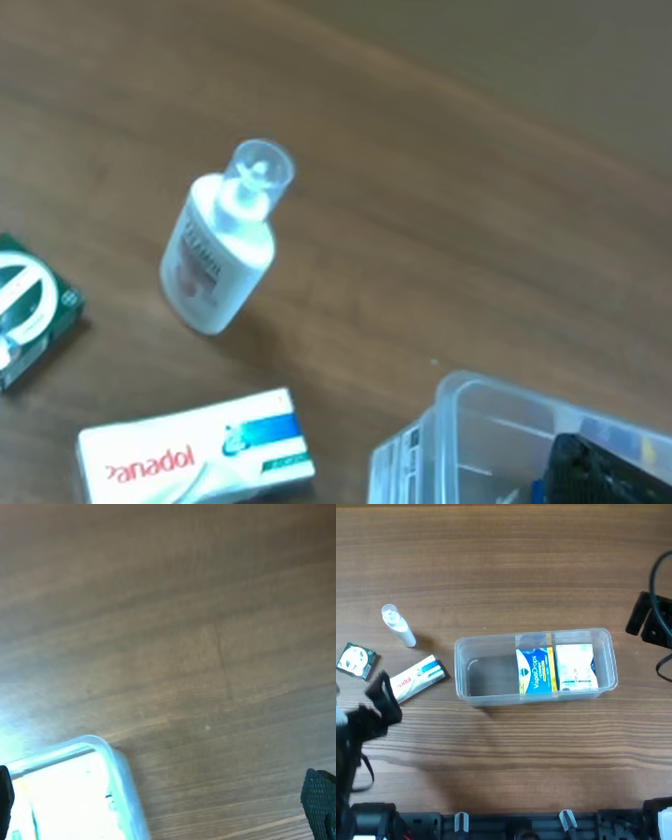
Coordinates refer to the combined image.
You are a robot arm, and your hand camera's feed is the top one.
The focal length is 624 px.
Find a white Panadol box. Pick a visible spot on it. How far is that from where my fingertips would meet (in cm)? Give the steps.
Where the fingertips would meet: at (245, 464), depth ~ 9.5 cm
White Panadol box: at (192, 456), depth ~ 31.7 cm
Forward = object depth - fingertip depth = 31.7 - 9.5 = 22.2 cm
Right of the fingertips ~ -2.9 cm
Down from the fingertips ~ 7.5 cm
Straight-line distance = sqrt(forward**2 + right**2 + down**2) = sqrt(22.2**2 + (-2.9)**2 + 7.5**2) = 23.6 cm
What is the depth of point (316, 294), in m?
0.44
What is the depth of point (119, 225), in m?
0.42
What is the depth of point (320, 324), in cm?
42.7
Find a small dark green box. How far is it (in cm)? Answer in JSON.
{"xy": [4, 305], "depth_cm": 33.3}
